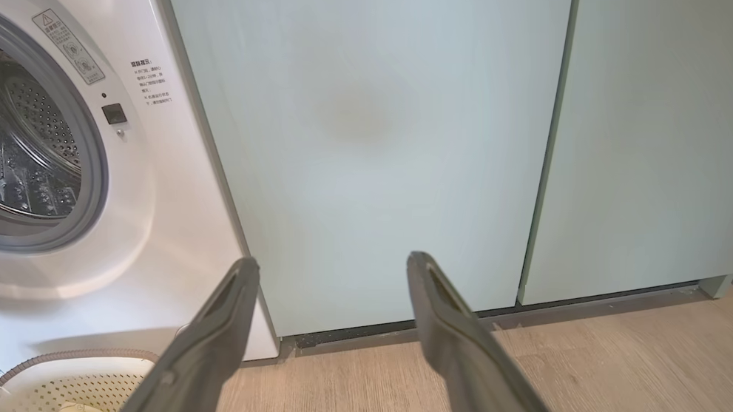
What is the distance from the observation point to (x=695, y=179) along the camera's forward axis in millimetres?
544

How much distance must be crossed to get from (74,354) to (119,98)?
420 mm

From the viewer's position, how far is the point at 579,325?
69.5 centimetres

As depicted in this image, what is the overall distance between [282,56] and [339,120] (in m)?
0.093

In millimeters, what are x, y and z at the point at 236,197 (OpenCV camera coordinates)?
(-168, -11, 460)

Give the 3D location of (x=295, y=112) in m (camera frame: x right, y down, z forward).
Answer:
(-0.082, -0.107, 0.417)

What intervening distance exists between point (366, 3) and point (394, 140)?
15.1cm

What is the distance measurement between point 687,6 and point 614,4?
0.091 meters

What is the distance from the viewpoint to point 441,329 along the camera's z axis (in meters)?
0.081

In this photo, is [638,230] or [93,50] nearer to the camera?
[93,50]

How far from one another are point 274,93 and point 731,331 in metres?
0.861

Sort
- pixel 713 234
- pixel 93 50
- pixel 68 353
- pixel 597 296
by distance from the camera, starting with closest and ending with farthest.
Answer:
pixel 93 50 → pixel 68 353 → pixel 713 234 → pixel 597 296

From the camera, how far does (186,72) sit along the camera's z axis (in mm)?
382

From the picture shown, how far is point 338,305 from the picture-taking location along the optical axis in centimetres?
58.1

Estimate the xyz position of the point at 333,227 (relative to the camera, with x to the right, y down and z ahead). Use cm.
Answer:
(-4.6, 3.0, 50.4)

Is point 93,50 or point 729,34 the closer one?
point 93,50

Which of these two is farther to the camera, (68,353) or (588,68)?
(68,353)

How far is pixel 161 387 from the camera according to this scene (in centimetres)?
6.2

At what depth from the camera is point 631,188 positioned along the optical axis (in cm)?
53.7

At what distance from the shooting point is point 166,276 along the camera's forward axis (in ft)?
1.672

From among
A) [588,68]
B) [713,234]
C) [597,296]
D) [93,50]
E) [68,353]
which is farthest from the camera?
[597,296]

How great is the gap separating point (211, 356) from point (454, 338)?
5.2 centimetres

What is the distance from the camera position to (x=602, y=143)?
1.623ft
